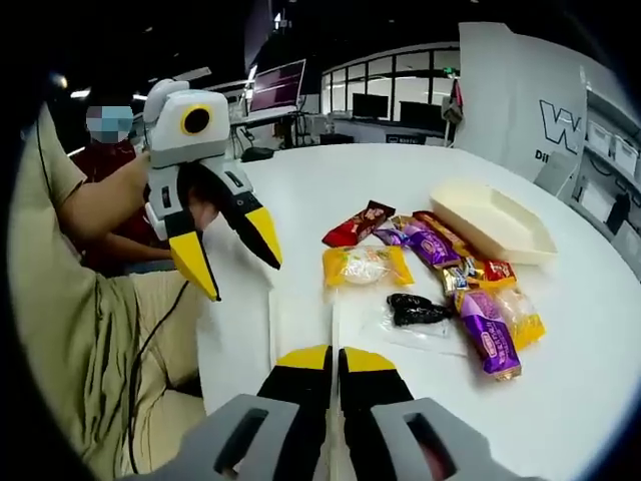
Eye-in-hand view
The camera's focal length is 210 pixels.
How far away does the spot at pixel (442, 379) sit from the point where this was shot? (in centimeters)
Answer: About 10.2 centimeters
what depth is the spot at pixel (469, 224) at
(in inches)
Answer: About 7.5 inches
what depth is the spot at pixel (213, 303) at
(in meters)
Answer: About 0.151 meters
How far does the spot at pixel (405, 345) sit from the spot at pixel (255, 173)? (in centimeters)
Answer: About 43.3 centimeters
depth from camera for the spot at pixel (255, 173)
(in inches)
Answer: About 16.5 inches
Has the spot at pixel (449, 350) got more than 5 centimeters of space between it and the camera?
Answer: Yep
